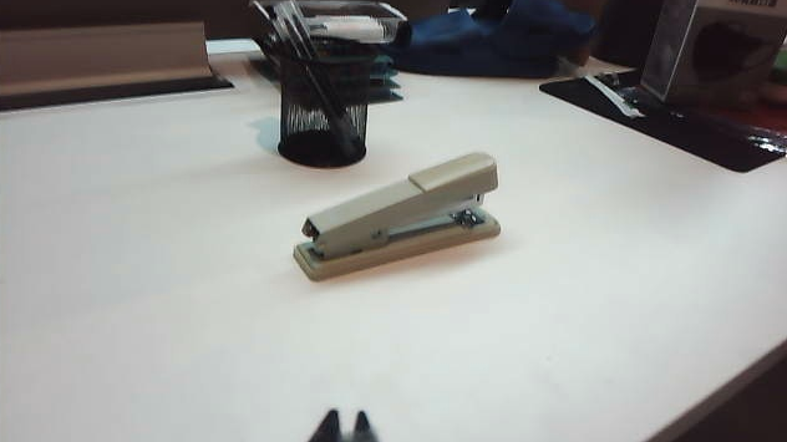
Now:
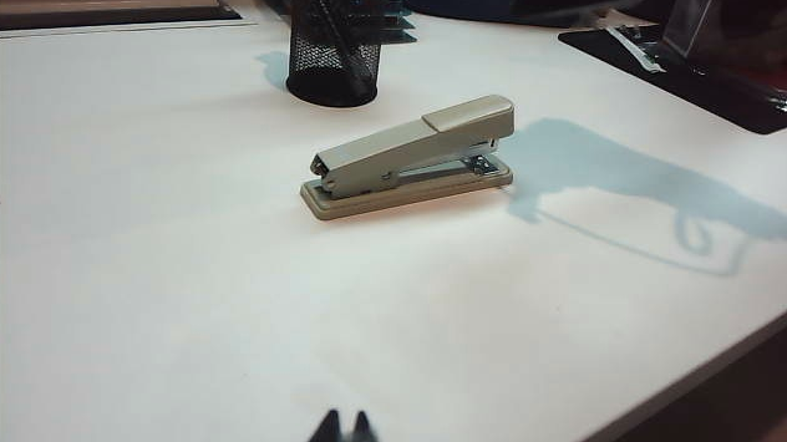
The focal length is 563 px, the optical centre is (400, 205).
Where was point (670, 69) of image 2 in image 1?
[649, 113]
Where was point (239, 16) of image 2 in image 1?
[232, 85]
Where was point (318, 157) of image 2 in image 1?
[309, 221]
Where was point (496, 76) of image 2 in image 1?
[480, 129]
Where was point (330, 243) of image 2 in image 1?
[323, 304]
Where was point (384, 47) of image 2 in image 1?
[371, 109]
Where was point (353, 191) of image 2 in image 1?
[344, 250]
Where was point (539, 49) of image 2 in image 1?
[521, 100]
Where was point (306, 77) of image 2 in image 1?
[297, 141]
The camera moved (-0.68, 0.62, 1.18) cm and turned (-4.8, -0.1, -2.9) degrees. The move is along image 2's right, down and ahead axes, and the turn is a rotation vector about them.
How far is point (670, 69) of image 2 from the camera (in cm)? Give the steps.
Same point in image 1: (649, 113)
Lens distortion: small
With the camera's turn undone = (649, 113) rotated by (4.8, 0.1, 2.9) degrees = (660, 77)
Disparity in x = 660 - 670 = -10 px
Pixels from centre = 660 - 400 = 260 px
Depth = (focal length × move right - pixels from centre × move ahead) / disparity = (563 × (-0.68) - 260 × 1.18) / (-10) = (-382.84 - 306.8) / (-10) = -689.64 / (-10) = 69.0 cm
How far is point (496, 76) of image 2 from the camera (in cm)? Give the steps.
Same point in image 1: (480, 129)
Lens distortion: small
With the camera's turn undone = (480, 129) rotated by (4.8, 0.1, 2.9) degrees = (487, 85)
Disparity in x = 487 - 496 = -9 px, too small to triangulate
Estimated depth ≈ 59.8 cm
